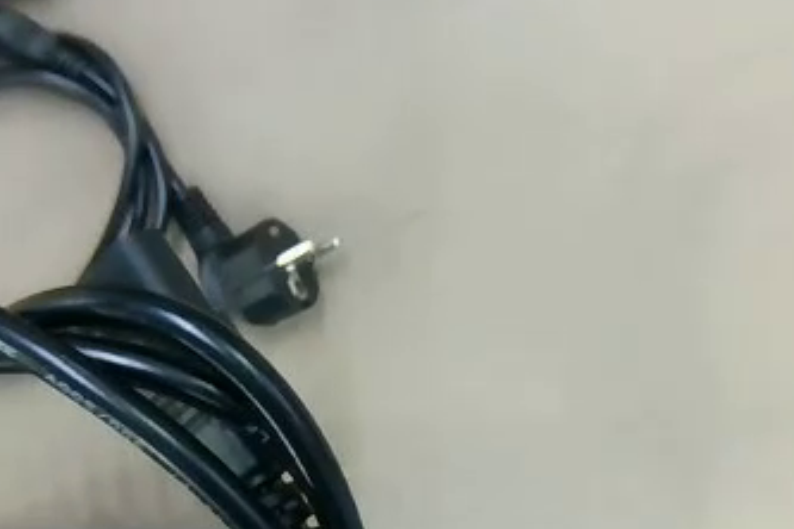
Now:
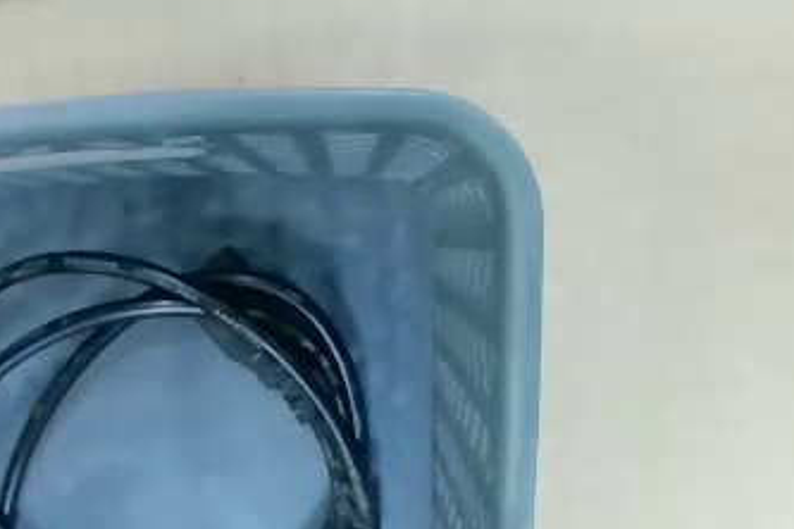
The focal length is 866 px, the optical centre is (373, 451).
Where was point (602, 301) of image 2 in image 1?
out of view
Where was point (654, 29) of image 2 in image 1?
[492, 403]
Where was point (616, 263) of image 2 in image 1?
out of view
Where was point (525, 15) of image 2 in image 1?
[381, 404]
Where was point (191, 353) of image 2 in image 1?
out of view
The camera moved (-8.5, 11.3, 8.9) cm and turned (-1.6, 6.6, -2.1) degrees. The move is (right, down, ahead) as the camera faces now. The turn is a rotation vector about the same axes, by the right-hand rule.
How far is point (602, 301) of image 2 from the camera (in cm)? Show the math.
Same point in image 1: out of view, so can't triangulate
Depth ≈ 28.3 cm
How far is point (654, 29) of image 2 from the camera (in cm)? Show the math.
Same point in image 1: (492, 403)
Lens distortion: too large to triangulate
Depth ≈ 25.5 cm
